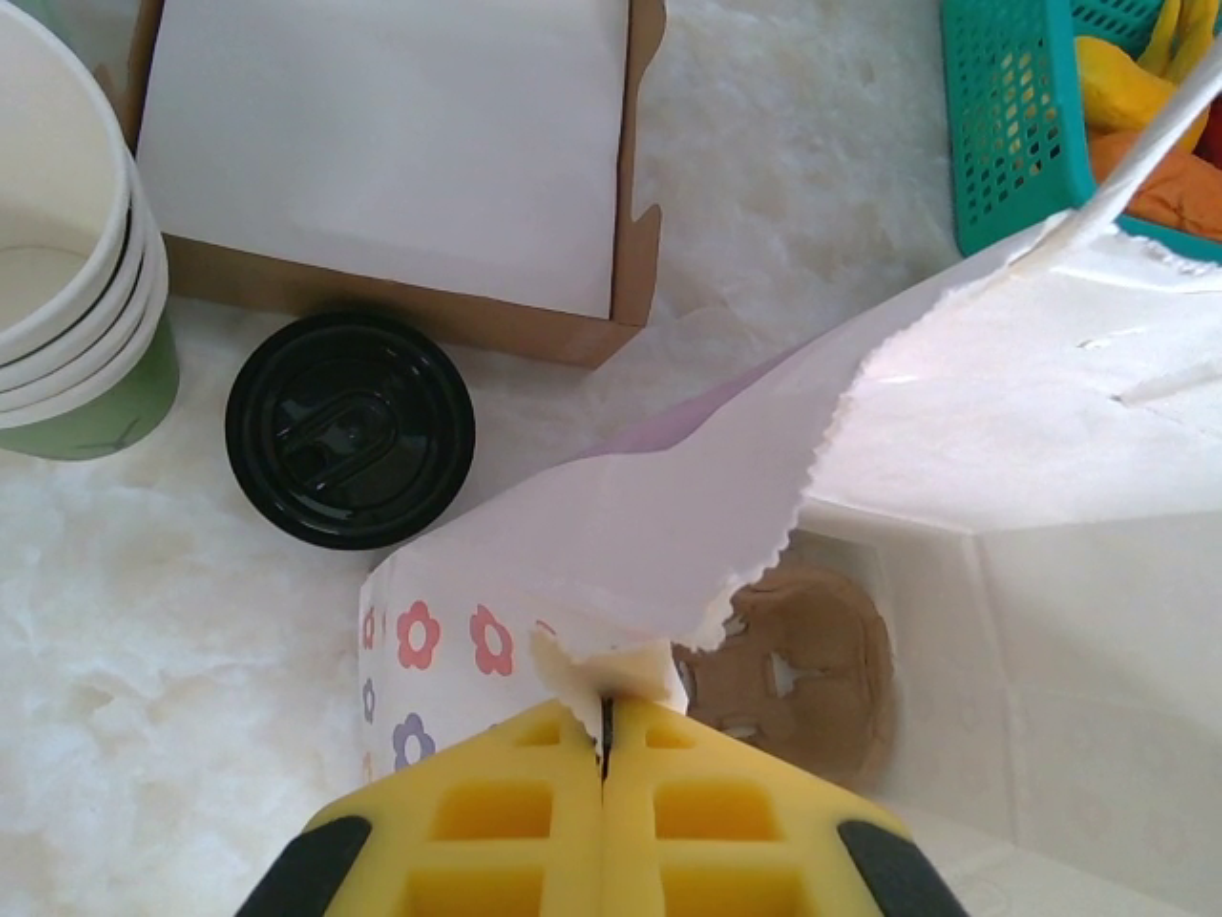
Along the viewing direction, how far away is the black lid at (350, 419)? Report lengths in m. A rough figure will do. Approximately 0.29 m.
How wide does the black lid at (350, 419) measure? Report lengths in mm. Close to 90 mm.
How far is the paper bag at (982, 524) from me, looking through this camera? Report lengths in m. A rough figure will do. I'd say 0.28 m.
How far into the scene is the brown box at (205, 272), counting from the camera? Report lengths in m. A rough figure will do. Somewhere near 0.28 m.
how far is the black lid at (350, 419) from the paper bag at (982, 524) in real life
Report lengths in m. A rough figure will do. Estimated: 0.24 m.
